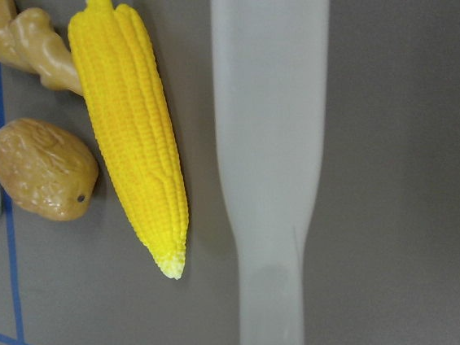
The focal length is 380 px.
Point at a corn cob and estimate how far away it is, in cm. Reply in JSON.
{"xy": [111, 48], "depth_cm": 23.0}
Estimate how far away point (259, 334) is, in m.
0.135
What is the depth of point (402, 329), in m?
0.237
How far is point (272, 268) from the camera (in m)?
0.134
